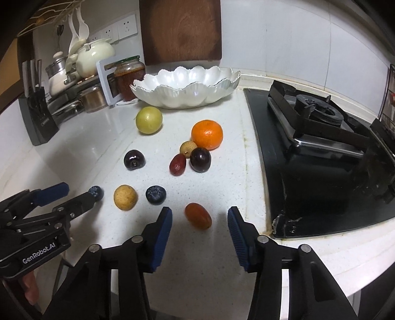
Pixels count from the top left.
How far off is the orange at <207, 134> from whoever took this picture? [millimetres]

About 194 mm.

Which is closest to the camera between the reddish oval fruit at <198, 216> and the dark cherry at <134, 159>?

The reddish oval fruit.

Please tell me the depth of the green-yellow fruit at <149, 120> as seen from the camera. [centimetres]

About 23.0 cm.

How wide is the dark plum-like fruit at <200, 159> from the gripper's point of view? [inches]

About 1.0 in.

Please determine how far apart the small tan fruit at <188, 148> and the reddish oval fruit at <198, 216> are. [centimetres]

About 9.3 cm.

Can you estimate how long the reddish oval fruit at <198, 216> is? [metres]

About 0.029 m.

